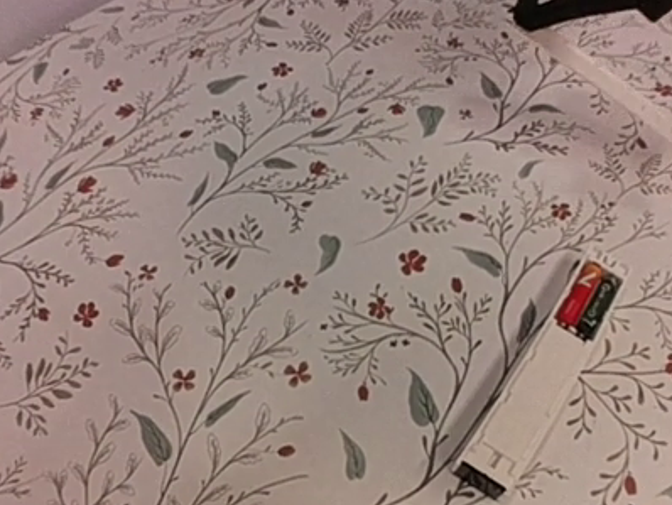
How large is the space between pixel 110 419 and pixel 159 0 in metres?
0.404

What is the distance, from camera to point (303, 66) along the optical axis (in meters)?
0.436

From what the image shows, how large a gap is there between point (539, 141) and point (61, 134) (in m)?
0.360

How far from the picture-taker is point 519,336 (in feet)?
0.989

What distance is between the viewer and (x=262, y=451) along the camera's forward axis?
27.6 cm

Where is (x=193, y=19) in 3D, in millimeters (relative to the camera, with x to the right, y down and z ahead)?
(-132, -211, 486)

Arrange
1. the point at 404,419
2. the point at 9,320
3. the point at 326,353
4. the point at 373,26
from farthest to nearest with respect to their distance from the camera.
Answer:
the point at 373,26 > the point at 9,320 > the point at 326,353 > the point at 404,419

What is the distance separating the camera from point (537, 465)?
262mm

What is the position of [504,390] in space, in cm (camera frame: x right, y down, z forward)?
(8.0, 6.6, 26.1)

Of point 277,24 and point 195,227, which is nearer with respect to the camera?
point 195,227

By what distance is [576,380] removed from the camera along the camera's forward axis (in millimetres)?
263

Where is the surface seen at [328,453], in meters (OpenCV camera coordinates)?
(-0.005, 0.099, 0.273)

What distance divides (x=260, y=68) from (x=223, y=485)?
0.311 m

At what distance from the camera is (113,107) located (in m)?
0.425

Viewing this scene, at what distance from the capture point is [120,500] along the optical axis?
0.864 ft

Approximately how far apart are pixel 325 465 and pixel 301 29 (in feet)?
1.153

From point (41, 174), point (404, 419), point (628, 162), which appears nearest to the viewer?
point (404, 419)

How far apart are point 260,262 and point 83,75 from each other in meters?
0.265

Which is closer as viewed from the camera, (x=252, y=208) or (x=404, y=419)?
(x=404, y=419)

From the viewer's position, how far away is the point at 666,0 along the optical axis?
0.225 metres

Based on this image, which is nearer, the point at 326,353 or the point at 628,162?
the point at 326,353

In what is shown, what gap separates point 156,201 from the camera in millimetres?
369

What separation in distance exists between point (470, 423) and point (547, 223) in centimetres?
13.9
